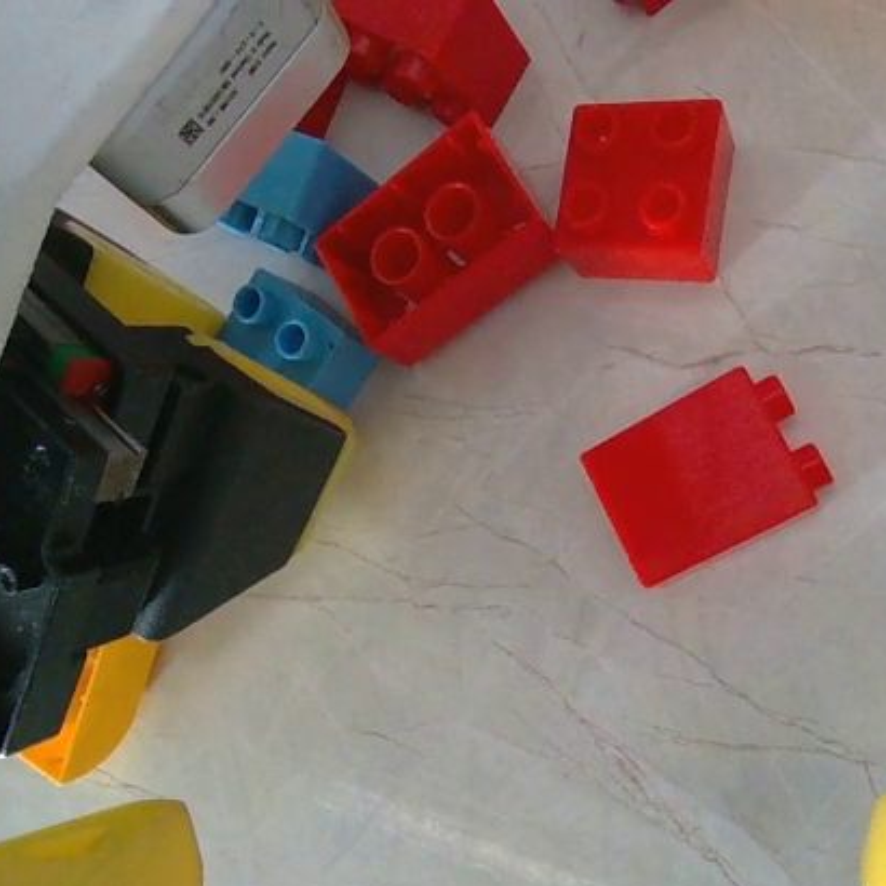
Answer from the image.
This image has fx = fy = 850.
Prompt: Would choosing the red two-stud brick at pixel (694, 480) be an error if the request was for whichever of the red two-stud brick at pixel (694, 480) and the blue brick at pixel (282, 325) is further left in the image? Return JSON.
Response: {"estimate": "yes"}

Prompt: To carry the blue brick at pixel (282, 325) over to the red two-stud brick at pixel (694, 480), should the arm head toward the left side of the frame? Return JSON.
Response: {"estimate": "no"}

